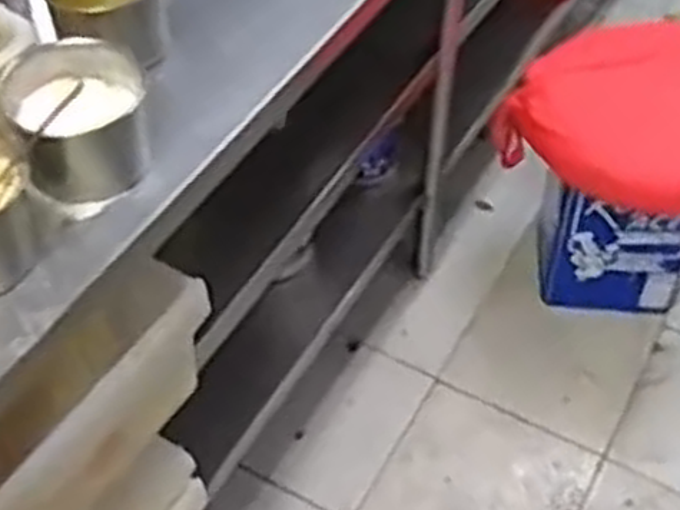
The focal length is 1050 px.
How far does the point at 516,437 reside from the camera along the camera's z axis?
1767 millimetres

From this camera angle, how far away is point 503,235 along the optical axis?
6.977 feet

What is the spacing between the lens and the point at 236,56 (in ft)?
3.480

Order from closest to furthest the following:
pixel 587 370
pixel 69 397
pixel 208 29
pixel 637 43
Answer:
1. pixel 69 397
2. pixel 208 29
3. pixel 637 43
4. pixel 587 370

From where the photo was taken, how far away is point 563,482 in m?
1.711

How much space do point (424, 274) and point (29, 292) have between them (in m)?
1.174

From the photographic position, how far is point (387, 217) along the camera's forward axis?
1.856m

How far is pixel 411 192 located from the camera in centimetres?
183.8

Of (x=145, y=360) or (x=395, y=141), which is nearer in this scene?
(x=145, y=360)

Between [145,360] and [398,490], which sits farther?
[398,490]

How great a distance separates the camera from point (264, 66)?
1042mm

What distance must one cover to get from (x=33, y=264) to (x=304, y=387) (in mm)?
983

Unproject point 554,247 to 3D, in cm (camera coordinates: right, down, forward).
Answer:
(38.2, -1.4, 185.1)

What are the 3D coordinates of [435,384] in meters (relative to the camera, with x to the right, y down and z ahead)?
(0.168, 0.226, 1.830)

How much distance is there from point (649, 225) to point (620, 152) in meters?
0.147

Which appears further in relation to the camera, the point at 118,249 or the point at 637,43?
the point at 637,43

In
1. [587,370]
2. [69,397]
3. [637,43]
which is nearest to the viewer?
[69,397]

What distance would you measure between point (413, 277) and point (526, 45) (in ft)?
1.643

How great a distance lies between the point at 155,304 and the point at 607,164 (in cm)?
96.0

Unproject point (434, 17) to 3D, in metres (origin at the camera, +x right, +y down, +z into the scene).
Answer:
(0.133, -0.332, 1.452)

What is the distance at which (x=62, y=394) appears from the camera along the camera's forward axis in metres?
0.898

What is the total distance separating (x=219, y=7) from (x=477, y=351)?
3.170 ft

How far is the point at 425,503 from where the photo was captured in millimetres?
1679
